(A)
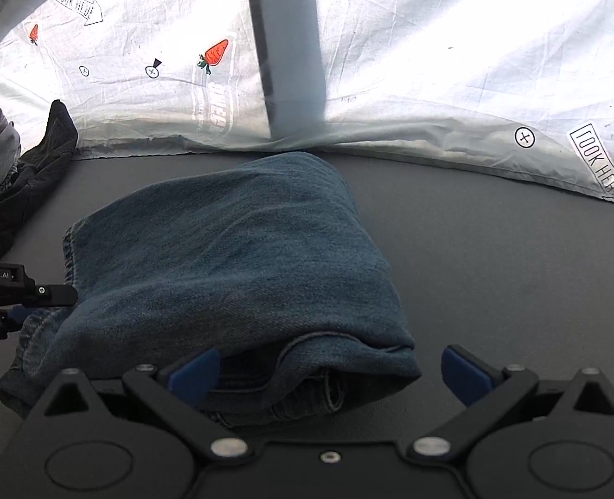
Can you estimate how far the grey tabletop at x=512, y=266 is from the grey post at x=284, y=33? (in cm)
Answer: Best guess: 36.5 cm.
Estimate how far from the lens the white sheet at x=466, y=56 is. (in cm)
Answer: The depth is 32.8 cm.
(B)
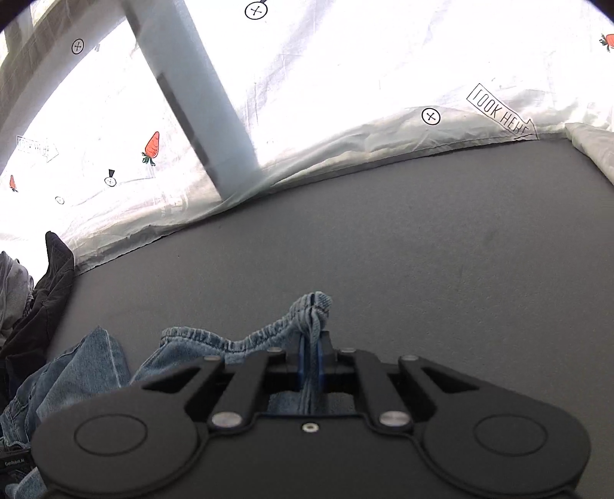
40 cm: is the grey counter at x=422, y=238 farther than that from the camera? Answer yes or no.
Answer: No.
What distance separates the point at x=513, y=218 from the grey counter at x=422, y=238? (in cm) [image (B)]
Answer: I get 10.4 cm.
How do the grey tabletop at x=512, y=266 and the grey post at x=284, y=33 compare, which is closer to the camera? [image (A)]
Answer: The grey tabletop is nearer.
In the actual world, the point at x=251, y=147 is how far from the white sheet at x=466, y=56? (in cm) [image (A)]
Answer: Best guess: 31.2 cm.
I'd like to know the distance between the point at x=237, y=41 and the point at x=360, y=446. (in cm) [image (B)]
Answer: Estimated: 40.3 cm.
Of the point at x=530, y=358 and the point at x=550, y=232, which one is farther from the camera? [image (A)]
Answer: Looks like the point at x=550, y=232.
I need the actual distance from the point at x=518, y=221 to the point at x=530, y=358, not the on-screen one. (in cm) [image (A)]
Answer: Roughly 17.1 cm in a straight line.
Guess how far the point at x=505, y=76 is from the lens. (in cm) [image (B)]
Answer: 29.0 cm or so.
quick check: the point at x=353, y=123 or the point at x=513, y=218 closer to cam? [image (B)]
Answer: Should be the point at x=513, y=218.
